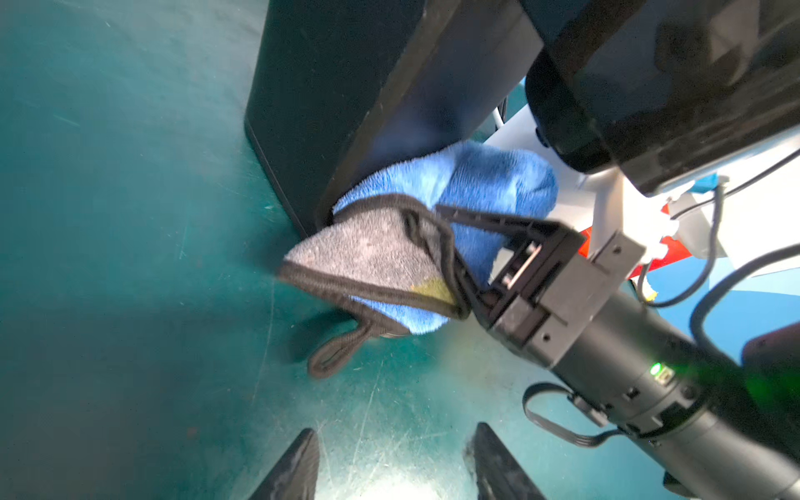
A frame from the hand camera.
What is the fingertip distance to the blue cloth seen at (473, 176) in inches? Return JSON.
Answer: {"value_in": 5.5}
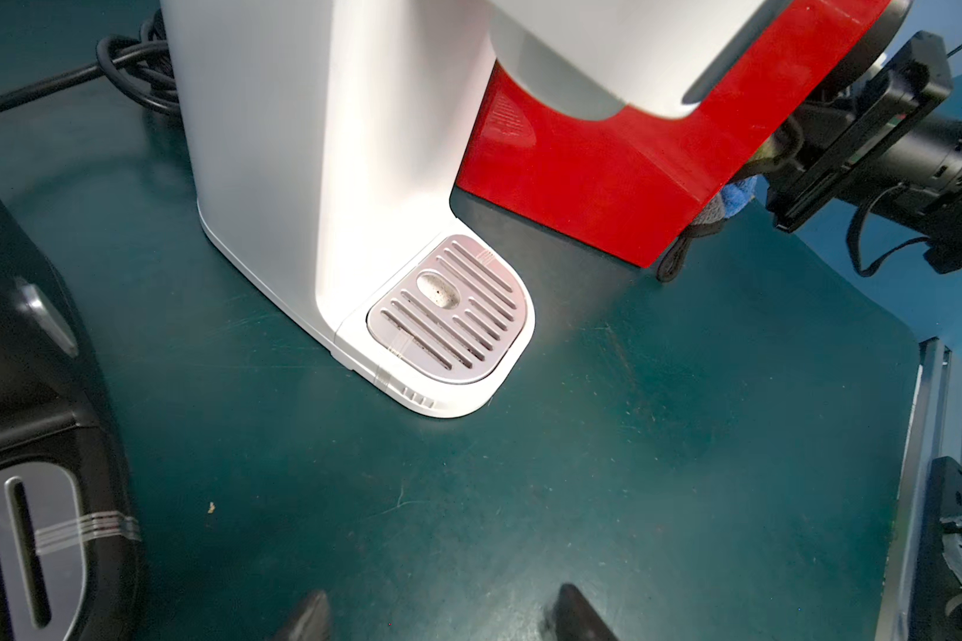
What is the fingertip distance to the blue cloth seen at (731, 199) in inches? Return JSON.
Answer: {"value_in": 14.2}
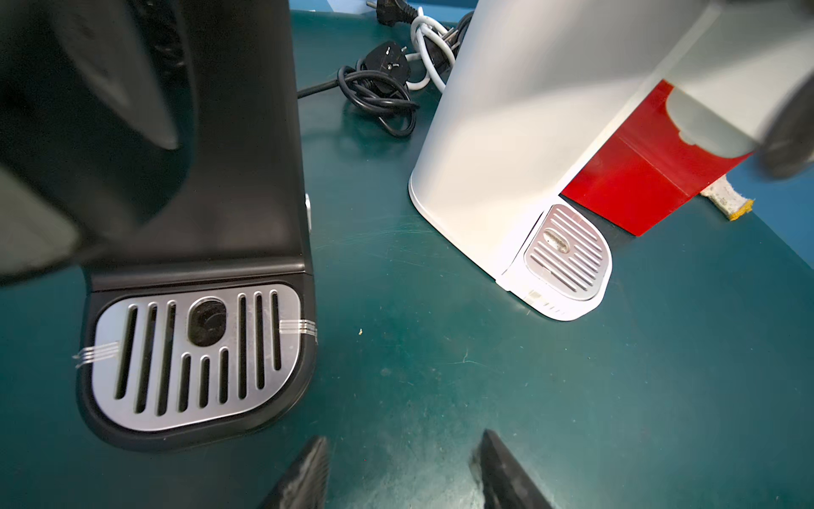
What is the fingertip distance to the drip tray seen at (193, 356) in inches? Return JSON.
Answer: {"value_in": 5.0}
